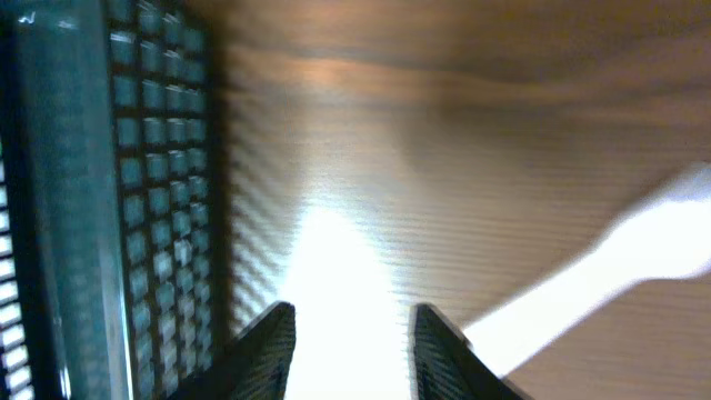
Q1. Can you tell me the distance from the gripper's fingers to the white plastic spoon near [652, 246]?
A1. Roughly 6.0 inches.

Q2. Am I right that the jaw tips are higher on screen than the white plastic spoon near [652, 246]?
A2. No.

